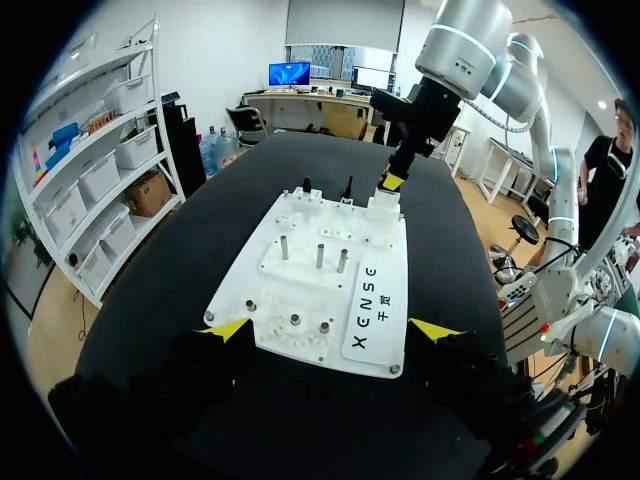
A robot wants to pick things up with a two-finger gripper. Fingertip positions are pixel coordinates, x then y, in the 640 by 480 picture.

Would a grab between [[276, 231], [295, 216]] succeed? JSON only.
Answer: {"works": true}

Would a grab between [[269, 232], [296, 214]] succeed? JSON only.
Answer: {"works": true}

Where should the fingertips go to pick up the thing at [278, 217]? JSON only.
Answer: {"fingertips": [[276, 230], [295, 217]]}

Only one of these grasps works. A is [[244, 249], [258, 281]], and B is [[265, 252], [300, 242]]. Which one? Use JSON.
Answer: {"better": "B", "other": "misses"}

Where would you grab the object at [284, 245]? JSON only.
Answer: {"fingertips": [[266, 235], [286, 263]]}

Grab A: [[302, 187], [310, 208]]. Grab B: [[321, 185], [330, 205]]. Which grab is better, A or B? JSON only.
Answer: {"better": "A", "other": "misses"}

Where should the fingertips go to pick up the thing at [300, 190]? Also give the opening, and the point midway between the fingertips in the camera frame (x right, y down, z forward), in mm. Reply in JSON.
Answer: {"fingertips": [[294, 206], [317, 188]], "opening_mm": 78, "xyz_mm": [-45, -94, 405]}

